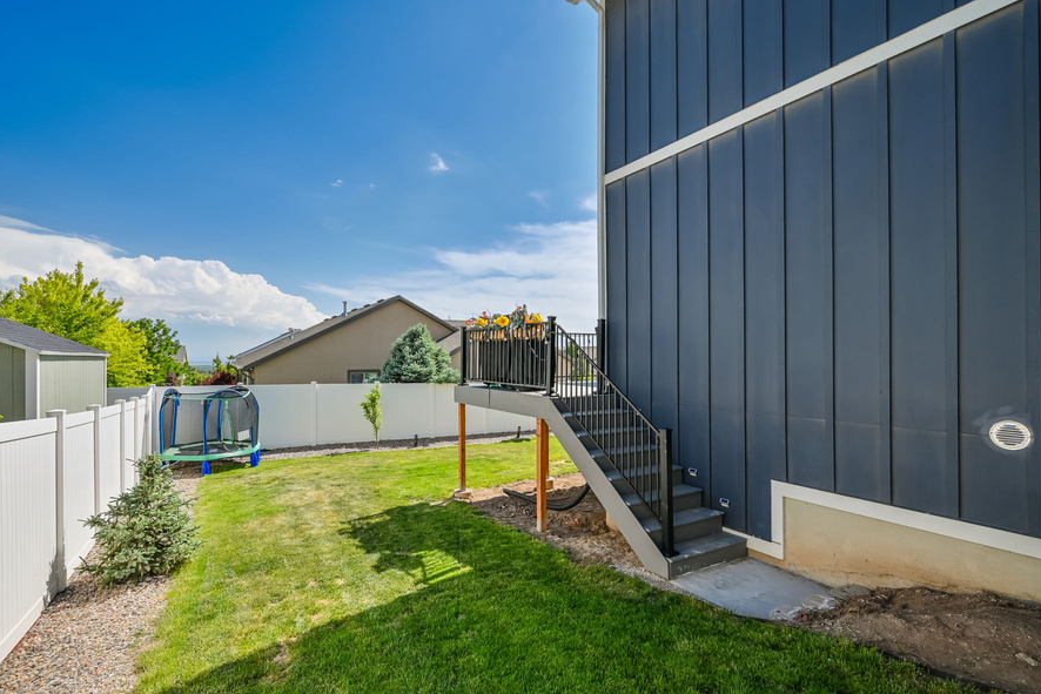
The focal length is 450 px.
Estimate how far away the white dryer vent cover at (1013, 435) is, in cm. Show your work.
Endpoints: (987, 435), (1033, 435)
True span ≈ 33.2 cm
Span in pixels = 1033 - 987 = 46 px
Distance = focal length · true span / span in pixels = 450 · 33.2 / 46 = 324.8 cm
